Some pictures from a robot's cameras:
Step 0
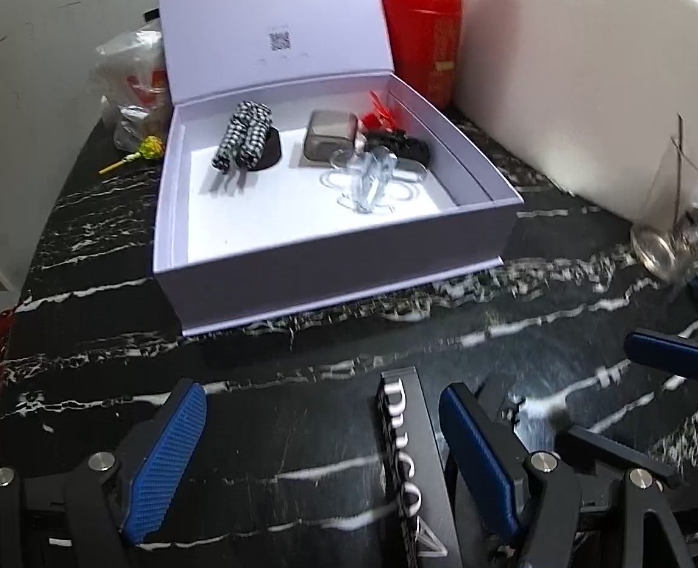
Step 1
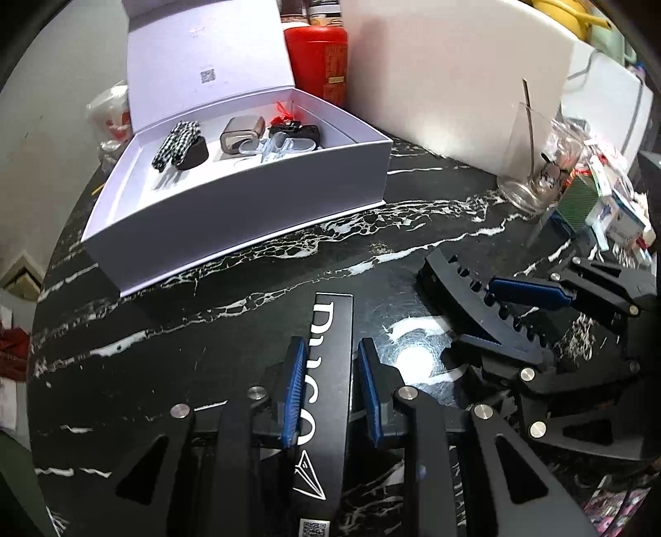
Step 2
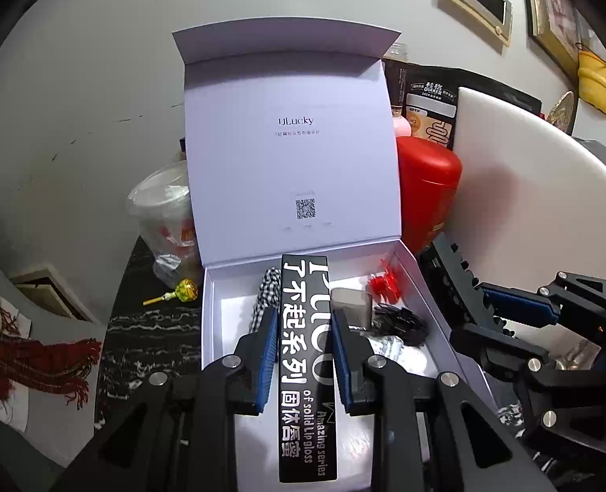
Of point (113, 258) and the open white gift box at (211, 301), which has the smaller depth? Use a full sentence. Weighing point (113, 258) against the open white gift box at (211, 301) for camera distance, the nearer is the open white gift box at (211, 301).
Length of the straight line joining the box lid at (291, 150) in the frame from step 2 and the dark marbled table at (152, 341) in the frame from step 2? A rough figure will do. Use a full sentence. The distance separating the box lid at (291, 150) in the frame from step 2 and the dark marbled table at (152, 341) in the frame from step 2 is roughly 26 cm.
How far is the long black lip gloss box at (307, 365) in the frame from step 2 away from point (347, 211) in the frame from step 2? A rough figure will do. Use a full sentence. The long black lip gloss box at (307, 365) in the frame from step 2 and point (347, 211) in the frame from step 2 are 18 cm apart.
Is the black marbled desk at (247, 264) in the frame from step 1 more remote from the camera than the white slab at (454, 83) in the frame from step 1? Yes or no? no
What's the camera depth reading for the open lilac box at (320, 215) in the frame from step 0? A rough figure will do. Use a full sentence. Seen from the camera, the open lilac box at (320, 215) in the frame from step 0 lies at a depth of 28 cm.
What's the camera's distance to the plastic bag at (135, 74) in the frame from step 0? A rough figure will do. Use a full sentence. The picture puts the plastic bag at (135, 74) in the frame from step 0 at a depth of 28 cm.
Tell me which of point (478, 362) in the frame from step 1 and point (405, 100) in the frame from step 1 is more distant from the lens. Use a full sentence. Ranking point (478, 362) in the frame from step 1 and point (405, 100) in the frame from step 1 by depth, the farther comes out as point (405, 100) in the frame from step 1.
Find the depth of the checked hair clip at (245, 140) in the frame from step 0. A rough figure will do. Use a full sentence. The checked hair clip at (245, 140) in the frame from step 0 is at a depth of 28 cm.
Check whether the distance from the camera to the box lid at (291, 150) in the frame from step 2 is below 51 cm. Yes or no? yes
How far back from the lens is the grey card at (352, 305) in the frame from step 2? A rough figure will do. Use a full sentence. Along the camera's viewing axis, the grey card at (352, 305) in the frame from step 2 is 23 cm out.
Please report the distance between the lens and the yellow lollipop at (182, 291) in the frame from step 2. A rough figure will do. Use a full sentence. The distance between the camera and the yellow lollipop at (182, 291) in the frame from step 2 comes out to 26 cm.
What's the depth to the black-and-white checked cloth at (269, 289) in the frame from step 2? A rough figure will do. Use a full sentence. The black-and-white checked cloth at (269, 289) in the frame from step 2 appears at a camera distance of 23 cm.
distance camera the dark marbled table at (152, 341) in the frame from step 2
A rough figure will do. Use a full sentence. Along the camera's viewing axis, the dark marbled table at (152, 341) in the frame from step 2 is 23 cm out.
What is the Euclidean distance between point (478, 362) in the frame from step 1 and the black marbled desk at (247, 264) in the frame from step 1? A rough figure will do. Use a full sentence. Measured point to point, point (478, 362) in the frame from step 1 and the black marbled desk at (247, 264) in the frame from step 1 are 15 cm apart.
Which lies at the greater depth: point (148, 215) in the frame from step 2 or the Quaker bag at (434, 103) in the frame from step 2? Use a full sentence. In terms of distance to the camera, between point (148, 215) in the frame from step 2 and the Quaker bag at (434, 103) in the frame from step 2 the larger belongs to the Quaker bag at (434, 103) in the frame from step 2.
